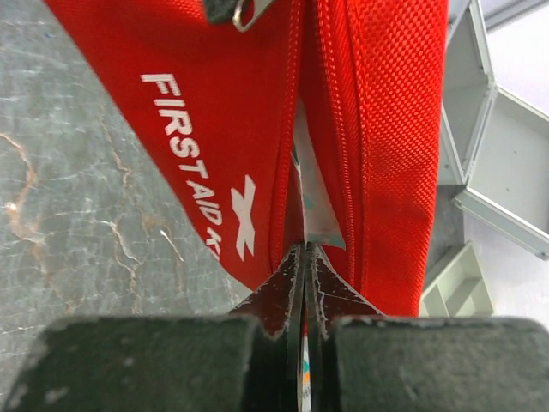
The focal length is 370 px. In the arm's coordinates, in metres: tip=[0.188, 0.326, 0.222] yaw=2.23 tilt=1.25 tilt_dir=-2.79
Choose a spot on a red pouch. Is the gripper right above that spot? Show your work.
Red pouch: at (203, 81)
Spot straight below the gripper: (305, 248)
Offset right in the picture ≈ -0.054 m
Offset up in the picture ≈ 0.047 m
Picture right, in the arm's axes = (cos(yaw), sin(yaw)) = (cos(2.23), sin(2.23)) = (-0.612, 0.790)
Picture up, in the arm's axes = (-sin(yaw), cos(yaw)) = (-0.790, -0.612)
Move = offset right × picture right + offset up × picture up = -0.054 × (-0.612, 0.790) + 0.047 × (-0.790, -0.612) = (-0.004, -0.071) m
New position = tip + move = (0.188, 0.326) + (-0.004, -0.071) = (0.184, 0.255) m
Length of the move = √((-0.004)² + (-0.071)²) = 0.071 m
Lined up (within 0.02 m)? 0.071 ≥ 0.02, so no
